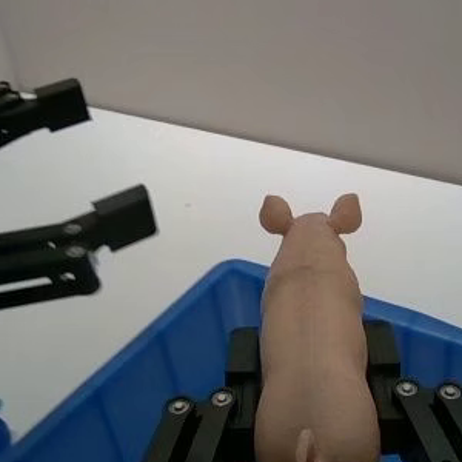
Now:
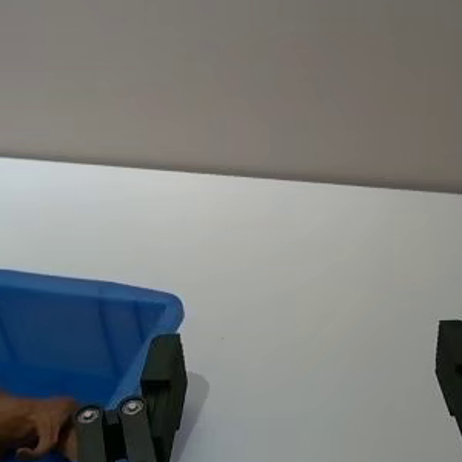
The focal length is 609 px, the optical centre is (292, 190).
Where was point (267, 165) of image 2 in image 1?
out of view
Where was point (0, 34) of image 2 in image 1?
[299, 26]
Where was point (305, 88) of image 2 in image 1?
out of view
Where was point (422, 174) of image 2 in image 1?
out of view
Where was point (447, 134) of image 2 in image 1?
out of view
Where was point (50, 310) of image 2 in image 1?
hidden
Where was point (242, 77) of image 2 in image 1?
out of view
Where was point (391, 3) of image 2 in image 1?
out of view
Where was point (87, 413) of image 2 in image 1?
on the gripper
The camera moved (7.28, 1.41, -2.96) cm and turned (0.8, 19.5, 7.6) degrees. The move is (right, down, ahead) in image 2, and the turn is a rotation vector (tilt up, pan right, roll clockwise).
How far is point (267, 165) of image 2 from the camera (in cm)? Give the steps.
Same point in image 1: out of view, so can't triangulate
Depth ≈ 60.4 cm
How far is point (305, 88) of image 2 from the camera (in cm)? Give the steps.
Same point in image 1: out of view, so can't triangulate
Depth ≈ 55.3 cm
